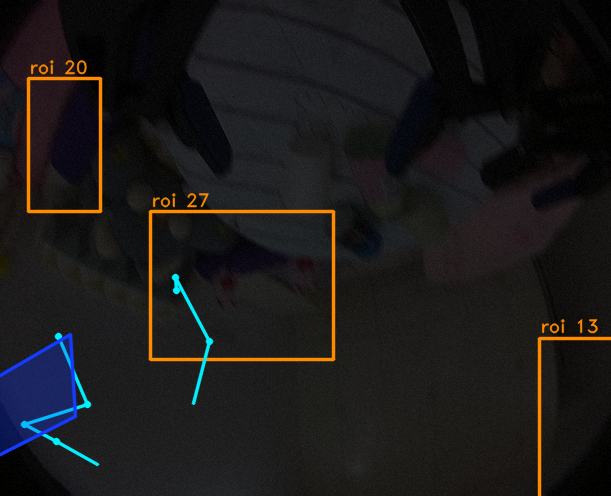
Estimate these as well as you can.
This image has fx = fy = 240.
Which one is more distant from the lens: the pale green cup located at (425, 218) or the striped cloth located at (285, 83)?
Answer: pale green cup
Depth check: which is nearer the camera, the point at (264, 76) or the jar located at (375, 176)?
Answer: point at (264, 76)
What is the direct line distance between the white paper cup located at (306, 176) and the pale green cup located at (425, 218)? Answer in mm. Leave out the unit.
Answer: 207
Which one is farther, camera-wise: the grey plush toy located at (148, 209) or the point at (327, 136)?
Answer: grey plush toy located at (148, 209)
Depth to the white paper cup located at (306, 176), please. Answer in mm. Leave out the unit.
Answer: 274
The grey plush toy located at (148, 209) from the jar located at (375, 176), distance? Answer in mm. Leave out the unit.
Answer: 669
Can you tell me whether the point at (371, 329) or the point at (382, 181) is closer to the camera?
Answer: point at (382, 181)
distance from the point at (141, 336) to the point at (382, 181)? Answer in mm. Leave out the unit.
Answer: 1093
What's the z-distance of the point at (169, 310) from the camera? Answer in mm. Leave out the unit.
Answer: 829
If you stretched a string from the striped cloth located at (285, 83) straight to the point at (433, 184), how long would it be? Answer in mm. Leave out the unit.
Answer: 288
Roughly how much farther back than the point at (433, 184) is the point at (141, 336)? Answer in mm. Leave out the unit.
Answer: 409
